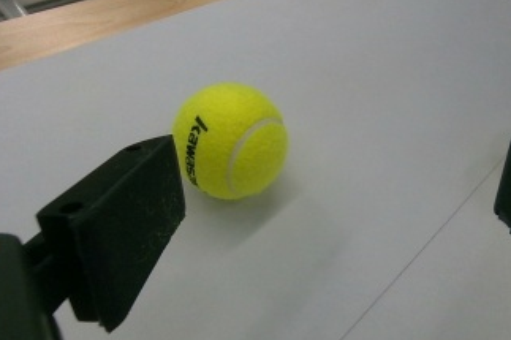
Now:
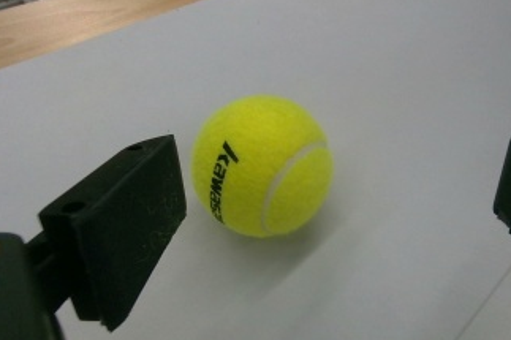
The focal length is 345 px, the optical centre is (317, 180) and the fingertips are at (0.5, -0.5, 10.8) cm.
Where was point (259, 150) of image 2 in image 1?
[224, 121]
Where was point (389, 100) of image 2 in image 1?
[346, 94]
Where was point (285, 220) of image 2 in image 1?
[247, 179]
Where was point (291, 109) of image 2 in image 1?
[251, 92]
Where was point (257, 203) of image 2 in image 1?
[223, 163]
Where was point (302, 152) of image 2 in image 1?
[259, 124]
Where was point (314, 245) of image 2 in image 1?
[276, 210]
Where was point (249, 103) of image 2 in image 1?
[217, 87]
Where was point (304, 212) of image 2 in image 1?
[263, 174]
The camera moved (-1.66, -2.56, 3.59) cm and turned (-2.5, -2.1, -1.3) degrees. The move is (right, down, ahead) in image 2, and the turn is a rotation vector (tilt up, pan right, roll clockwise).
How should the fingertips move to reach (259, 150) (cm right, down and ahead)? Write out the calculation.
Match in image 1: (224, 121)
Lens distortion: small
Corrected for the turn = (224, 121) rotated by (2.5, 2.1, 1.3) degrees = (238, 104)
Disparity in y = 104 − 150 = -46 px
Pixels from centre = 104 − 180 = -76 px
Depth = (focal length × move down − pixels from centre × move ahead) ÷ disparity = (345 × (-2.56) − (-76) × 3.59) ÷ (-46) = (-883.2 − (-272.84)) ÷ (-46) = -610.36 ÷ (-46) = 13.3 cm
Right of the camera = (x − centre x) × depth ÷ focal length = (259 − 317) × 13.3 ÷ 345 = -2.2 cm
Down from the camera = (y − centre y) × depth ÷ focal length = (150 − 180) × 13.3 ÷ 345 = -1.2 cm
Offset = (right, down, depth) − fingertips = (-2.2, -1.2, 13.3) − (0.5, -0.5, 10.8) = (-2.7, -0.7, 2.5) cm
Would the fingertips close on that exact spot? no
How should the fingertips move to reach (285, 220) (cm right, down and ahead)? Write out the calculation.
Match in image 1: (247, 179)
Lens distortion: small
Corrected for the turn = (247, 179) rotated by (2.5, 2.1, 1.3) degrees = (260, 163)
Disparity in y = 163 − 220 = -57 px
Pixels from centre = 163 − 180 = -17 px
Depth = (focal length × move down − pixels from centre × move ahead) ÷ disparity = (345 × (-2.56) − (-17) × 3.59) ÷ (-57) = (-883.2 − (-61.03)) ÷ (-57) = -822.17 ÷ (-57) = 14.4 cm
Right of the camera = (x − centre x) × depth ÷ focal length = (285 − 317) × 14.4 ÷ 345 = -1.3 cm
Down from the camera = (y − centre y) × depth ÷ focal length = (220 − 180) × 14.4 ÷ 345 = 1.7 cm
Offset = (right, down, depth) − fingertips = (-1.3, 1.7, 14.4) − (0.5, -0.5, 10.8) = (-1.8, 2.2, 3.6) cm
Would the fingertips close on that exact spot? no
